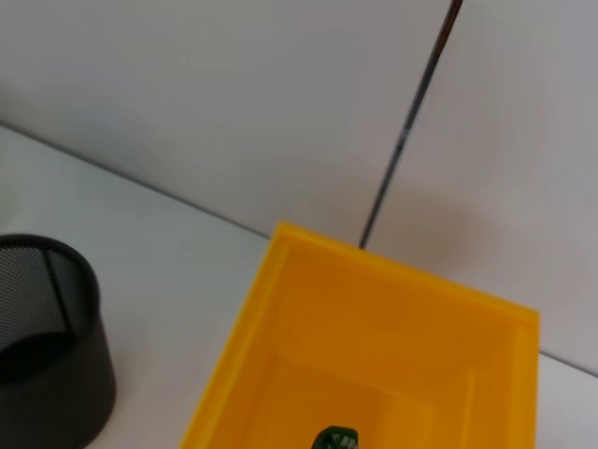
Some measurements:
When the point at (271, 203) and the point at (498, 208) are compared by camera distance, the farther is the point at (271, 203).
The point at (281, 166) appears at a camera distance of 38.4 cm.
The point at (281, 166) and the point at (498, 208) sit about 14.2 cm from each other.
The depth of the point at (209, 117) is 37.7 cm.
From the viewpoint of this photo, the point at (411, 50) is 29.1 cm away.
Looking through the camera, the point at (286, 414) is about 35.2 cm away.
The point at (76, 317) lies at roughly 33.0 cm from the camera.
